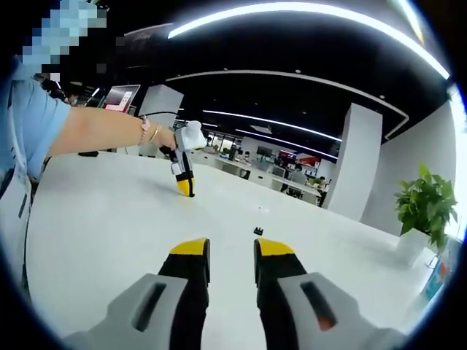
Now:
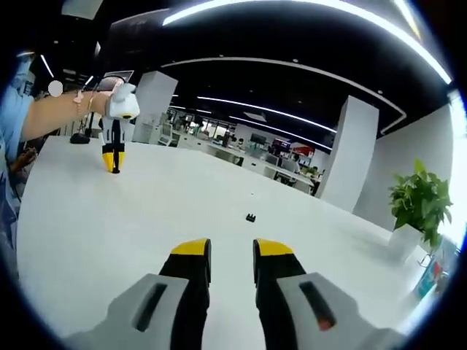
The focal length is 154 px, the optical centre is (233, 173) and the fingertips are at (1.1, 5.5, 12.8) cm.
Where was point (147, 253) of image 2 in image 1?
[152, 260]
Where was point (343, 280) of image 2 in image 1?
[348, 286]
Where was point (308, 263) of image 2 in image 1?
[311, 267]
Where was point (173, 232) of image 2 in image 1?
[177, 239]
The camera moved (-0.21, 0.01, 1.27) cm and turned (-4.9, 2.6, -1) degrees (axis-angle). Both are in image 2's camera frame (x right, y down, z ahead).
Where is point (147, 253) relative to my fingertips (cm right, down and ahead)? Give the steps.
Match in image 1: (152, 260)
Lens distortion: too large to triangulate
Depth ≈ 14.3 cm
Right of the camera ≈ -10.1 cm
Down from the camera ≈ 9.4 cm
Offset = (right, down, depth) - fingertips = (-10.1, 9.4, 14.3) - (1.1, 5.5, 12.8) = (-11.2, 3.9, 1.5) cm
Between the fingers? no
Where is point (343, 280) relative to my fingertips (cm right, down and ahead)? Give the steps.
Match in image 1: (348, 286)
Lens distortion: too large to triangulate
Depth ≈ 16.9 cm
Right of the camera ≈ 19.5 cm
Down from the camera ≈ 18.9 cm
Offset = (right, down, depth) - fingertips = (19.5, 18.9, 16.9) - (1.1, 5.5, 12.8) = (18.4, 13.4, 4.1) cm
Between the fingers? no
